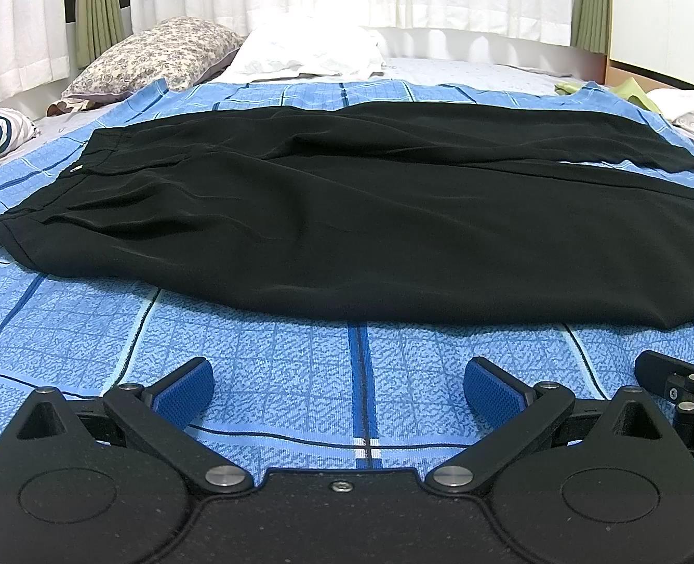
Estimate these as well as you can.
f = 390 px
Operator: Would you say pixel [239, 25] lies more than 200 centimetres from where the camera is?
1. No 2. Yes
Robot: 1.
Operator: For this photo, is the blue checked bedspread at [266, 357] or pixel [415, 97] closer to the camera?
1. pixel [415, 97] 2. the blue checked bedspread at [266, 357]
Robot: 2.
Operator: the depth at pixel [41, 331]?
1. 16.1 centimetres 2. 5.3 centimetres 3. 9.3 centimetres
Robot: 1.
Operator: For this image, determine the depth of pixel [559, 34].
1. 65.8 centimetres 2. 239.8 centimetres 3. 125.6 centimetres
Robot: 3.
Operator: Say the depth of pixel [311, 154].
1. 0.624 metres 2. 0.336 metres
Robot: 2.
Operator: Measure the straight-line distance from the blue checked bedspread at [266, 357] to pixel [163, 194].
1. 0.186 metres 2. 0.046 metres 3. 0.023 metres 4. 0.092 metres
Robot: 1.
